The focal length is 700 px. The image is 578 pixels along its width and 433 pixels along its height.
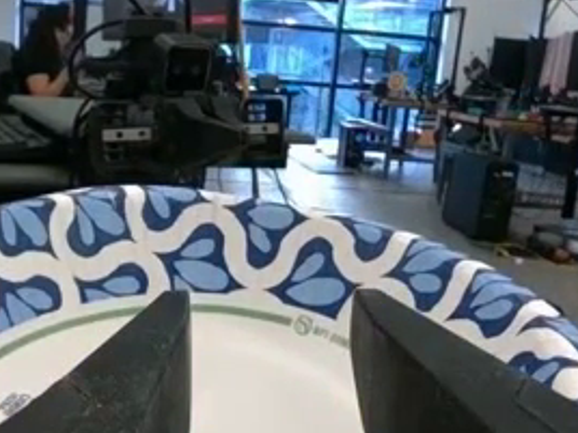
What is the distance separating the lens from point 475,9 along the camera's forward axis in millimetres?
6440

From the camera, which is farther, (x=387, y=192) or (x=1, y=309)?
(x=387, y=192)

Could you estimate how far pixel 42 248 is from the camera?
0.20 metres

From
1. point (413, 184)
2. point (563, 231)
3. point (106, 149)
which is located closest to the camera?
point (106, 149)

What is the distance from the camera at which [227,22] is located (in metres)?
1.12

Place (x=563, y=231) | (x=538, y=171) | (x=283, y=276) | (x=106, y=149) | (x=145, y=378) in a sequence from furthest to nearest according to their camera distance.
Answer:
1. (x=538, y=171)
2. (x=563, y=231)
3. (x=106, y=149)
4. (x=283, y=276)
5. (x=145, y=378)

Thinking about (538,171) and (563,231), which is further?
(538,171)

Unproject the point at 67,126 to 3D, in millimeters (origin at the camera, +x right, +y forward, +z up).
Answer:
(-372, 1144, 152)

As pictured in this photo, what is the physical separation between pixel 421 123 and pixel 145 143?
6163mm

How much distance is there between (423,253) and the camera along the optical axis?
8.79 inches

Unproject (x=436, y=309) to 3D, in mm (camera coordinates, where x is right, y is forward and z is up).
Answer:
(43, 214, -27)

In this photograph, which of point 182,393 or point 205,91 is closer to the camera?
point 182,393

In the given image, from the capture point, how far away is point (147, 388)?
0.07 metres

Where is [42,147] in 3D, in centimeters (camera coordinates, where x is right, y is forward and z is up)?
(-40.7, 111.6, 11.4)

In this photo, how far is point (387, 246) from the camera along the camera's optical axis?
0.754 feet

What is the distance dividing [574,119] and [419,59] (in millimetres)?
1687

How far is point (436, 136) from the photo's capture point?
20.859 ft

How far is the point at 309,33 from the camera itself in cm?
632.6

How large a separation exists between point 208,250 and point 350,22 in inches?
252.25

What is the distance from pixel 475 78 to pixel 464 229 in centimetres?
155.6

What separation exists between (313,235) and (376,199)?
218.48 inches

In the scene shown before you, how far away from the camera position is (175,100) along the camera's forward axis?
0.58 metres

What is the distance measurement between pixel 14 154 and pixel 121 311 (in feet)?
3.26
